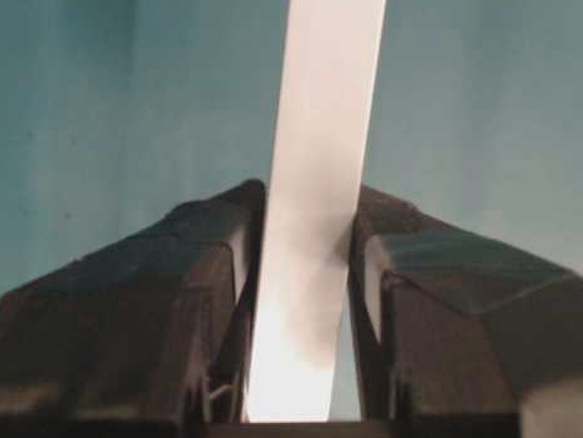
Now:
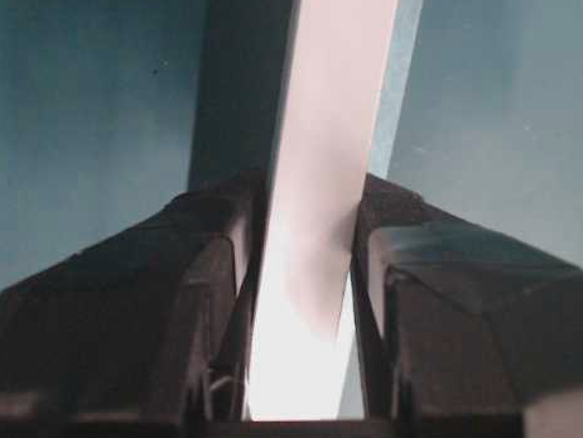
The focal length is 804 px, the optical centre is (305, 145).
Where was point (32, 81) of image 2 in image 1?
[204, 35]
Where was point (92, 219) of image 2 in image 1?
[231, 101]
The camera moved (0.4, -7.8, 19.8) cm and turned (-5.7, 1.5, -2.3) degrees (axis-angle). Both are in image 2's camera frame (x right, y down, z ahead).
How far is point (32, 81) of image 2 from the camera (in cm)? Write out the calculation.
Same point in image 1: (204, 35)
Lens distortion: small
Without the rotation = (204, 35) rotated by (5.7, -1.5, 2.3) degrees = (187, -53)
Disparity in x = 187 − 32 = 155 px
Pixels from centre = 187 − 305 = -118 px
Depth = (focal length × move right − pixels from centre × move ahead) ÷ disparity = (804 × 0.4 − (-118) × 19.8) ÷ 155 = (321.6 − (-2336.4)) ÷ 155 = 2658 ÷ 155 = 17.1 cm
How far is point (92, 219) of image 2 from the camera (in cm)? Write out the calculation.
Same point in image 1: (231, 101)
Lens distortion: small
Without the rotation = (231, 101) rotated by (5.7, -1.5, 2.3) degrees = (212, 16)
Disparity in y = 16 − 219 = -203 px
Pixels from centre = 16 − 145 = -129 px
Depth = (focal length × move down − pixels from centre × move ahead) ÷ disparity = (804 × (-7.8) − (-129) × 19.8) ÷ (-203) = (-6271.2 − (-2554.2)) ÷ (-203) = -3717 ÷ (-203) = 18.3 cm
